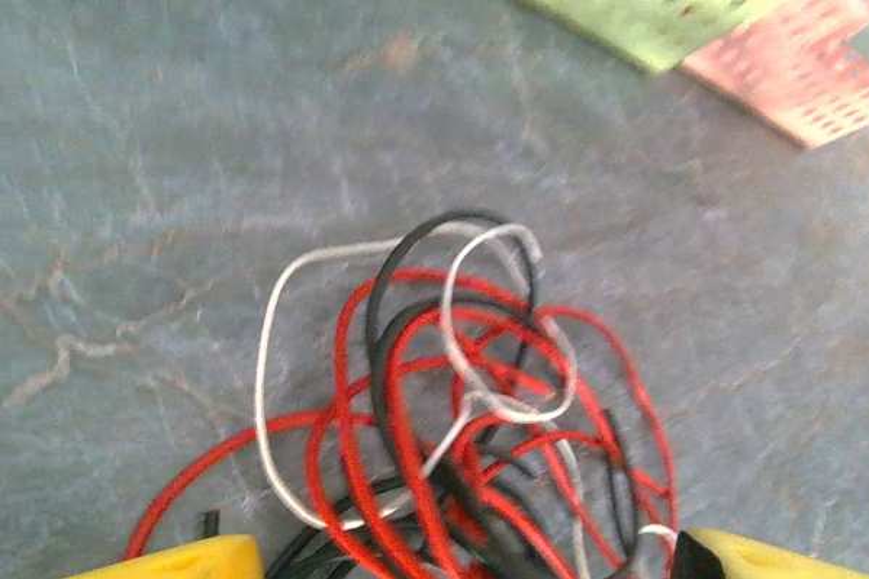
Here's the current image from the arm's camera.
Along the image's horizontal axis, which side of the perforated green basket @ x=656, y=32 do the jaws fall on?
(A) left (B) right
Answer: (A)
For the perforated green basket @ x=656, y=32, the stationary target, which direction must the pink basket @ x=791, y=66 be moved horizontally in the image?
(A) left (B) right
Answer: (A)
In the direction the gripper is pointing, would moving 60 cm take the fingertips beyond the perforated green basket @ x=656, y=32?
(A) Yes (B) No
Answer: (A)
